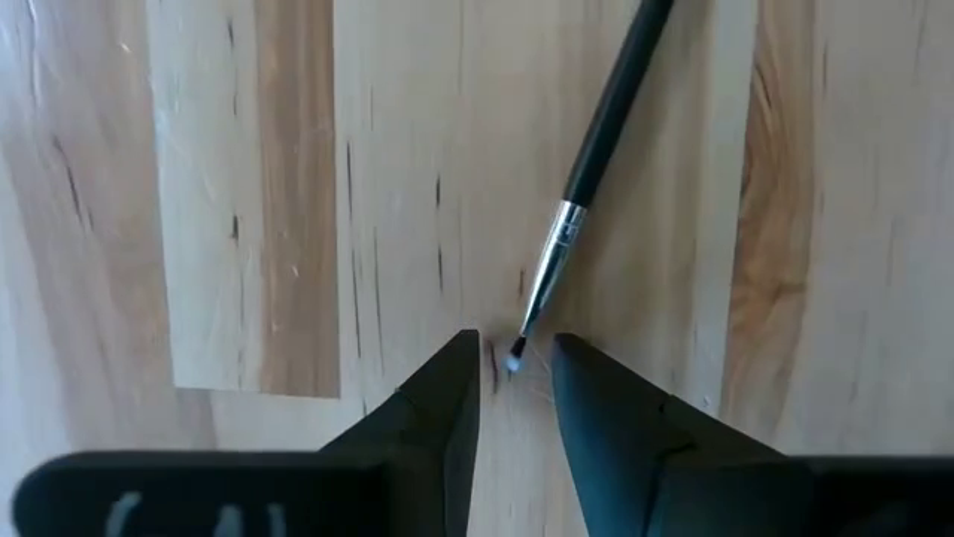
Operator: So is the black brush at x=605, y=111 left of the fingers, or right of them? Tell me briefly.
Robot: Looks like right.
Operator: Give me the side offset to the makeup brush at x=588, y=157, measured from the fingertips. Tell me briefly.
Robot: Just about 1.2 cm to the right.
Operator: How far forward until the jaws are level with the makeup brush at x=588, y=157? Tell me briefly.
Robot: Roughly 0.5 cm.
Operator: What distance along the pointing axis separates the jaws from the black brush at x=605, y=111? Tell me briefly.
Robot: The black brush at x=605, y=111 is 0.7 cm ahead.
Operator: How far vertically does the black brush at x=605, y=111 sit from the gripper's forward line, in the gripper's own frame? Tell me briefly.
Robot: Estimate: 5.3 cm up.
